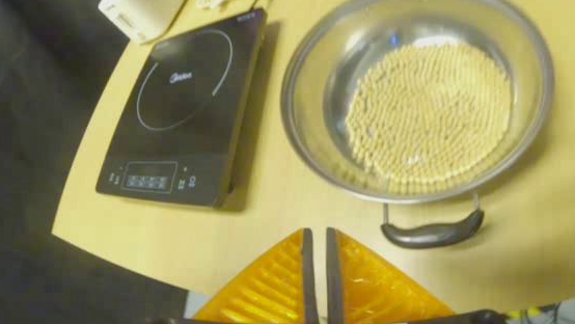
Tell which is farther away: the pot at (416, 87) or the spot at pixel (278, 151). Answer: The spot at pixel (278, 151) is further.
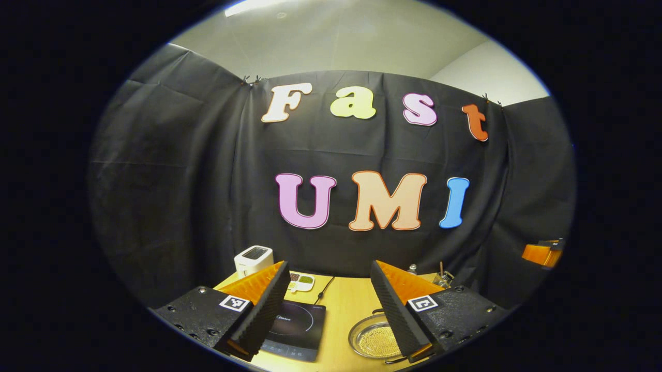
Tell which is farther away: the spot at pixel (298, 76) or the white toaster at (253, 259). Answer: The spot at pixel (298, 76) is further.
